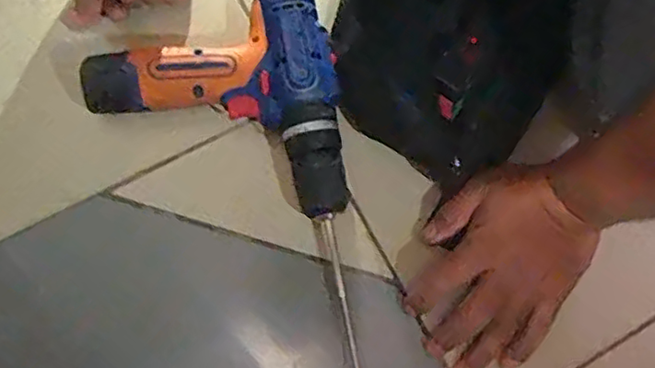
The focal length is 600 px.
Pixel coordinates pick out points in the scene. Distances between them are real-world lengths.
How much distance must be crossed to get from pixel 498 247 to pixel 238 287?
209mm

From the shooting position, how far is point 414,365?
0.475 metres

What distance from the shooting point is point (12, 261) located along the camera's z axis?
0.481 m

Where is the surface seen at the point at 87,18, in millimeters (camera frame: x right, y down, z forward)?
(-215, -148, 525)

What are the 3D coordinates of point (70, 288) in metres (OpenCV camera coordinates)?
(-0.202, 0.081, 0.482)

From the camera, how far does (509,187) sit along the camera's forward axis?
0.455 meters

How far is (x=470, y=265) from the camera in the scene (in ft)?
1.494

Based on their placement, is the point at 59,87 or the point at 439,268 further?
the point at 59,87

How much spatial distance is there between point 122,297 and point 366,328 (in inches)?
7.64

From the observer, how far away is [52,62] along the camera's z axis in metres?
0.518

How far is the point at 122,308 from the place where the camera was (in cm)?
48.1

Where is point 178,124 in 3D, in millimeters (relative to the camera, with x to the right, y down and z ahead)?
(-128, -52, 510)

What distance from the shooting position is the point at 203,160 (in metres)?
0.505

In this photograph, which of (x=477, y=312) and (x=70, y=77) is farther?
(x=70, y=77)

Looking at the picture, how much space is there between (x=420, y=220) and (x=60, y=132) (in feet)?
1.016

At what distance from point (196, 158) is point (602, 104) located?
0.322 metres

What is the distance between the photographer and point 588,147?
42.7cm

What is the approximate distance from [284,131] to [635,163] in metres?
0.249

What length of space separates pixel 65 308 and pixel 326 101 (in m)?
0.259

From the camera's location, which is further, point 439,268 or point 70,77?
point 70,77

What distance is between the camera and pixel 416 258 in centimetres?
48.2
